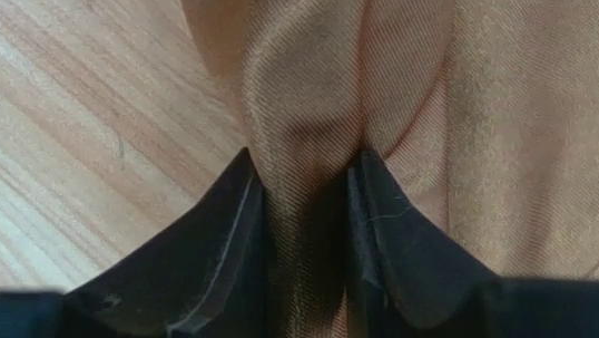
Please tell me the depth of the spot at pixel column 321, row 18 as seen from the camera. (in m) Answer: About 0.132 metres from the camera.
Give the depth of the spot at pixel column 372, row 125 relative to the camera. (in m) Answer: 0.148 metres or so.
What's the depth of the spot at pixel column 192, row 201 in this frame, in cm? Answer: That's 15.6 centimetres.
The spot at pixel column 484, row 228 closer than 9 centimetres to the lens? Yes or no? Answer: No
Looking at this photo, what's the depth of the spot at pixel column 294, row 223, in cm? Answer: Its depth is about 13.2 centimetres.
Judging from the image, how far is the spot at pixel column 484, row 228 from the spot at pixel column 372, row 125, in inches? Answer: That's roughly 1.6 inches.
